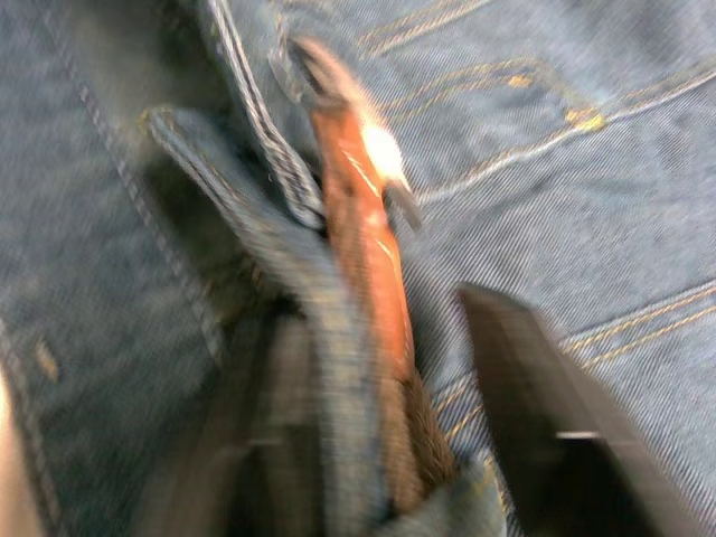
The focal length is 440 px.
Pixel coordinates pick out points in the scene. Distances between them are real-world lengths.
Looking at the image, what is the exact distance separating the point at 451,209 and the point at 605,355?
0.201ft

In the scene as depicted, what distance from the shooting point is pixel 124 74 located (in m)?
0.120

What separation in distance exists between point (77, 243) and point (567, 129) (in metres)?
0.167

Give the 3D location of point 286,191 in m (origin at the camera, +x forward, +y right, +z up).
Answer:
(0.089, -0.015, 0.015)

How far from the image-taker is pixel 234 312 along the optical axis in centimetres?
10.0

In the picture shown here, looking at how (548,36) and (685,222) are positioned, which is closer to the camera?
(685,222)

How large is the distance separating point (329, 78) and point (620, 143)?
0.127 meters

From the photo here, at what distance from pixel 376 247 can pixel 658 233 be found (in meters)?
0.120

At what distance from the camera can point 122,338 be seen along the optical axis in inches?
3.66

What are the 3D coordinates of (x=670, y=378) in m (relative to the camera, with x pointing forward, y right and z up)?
(0.129, 0.091, -0.034)

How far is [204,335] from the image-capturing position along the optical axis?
96 mm

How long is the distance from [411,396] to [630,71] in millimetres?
198

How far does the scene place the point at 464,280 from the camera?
125 millimetres

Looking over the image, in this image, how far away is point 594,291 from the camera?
5.32 inches

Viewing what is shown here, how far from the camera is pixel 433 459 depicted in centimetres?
8.2

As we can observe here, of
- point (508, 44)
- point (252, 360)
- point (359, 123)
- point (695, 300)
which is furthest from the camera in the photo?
point (508, 44)

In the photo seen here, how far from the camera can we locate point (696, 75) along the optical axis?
0.203 metres

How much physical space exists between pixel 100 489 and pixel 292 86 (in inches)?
4.01

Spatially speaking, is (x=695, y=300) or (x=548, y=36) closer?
(x=695, y=300)

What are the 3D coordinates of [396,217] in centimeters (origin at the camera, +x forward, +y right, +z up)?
(12.7, 1.0, 1.3)

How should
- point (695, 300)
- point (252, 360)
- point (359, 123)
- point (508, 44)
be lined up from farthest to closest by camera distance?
point (508, 44) → point (695, 300) → point (359, 123) → point (252, 360)

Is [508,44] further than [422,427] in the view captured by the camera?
Yes

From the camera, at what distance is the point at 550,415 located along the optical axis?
0.062 m
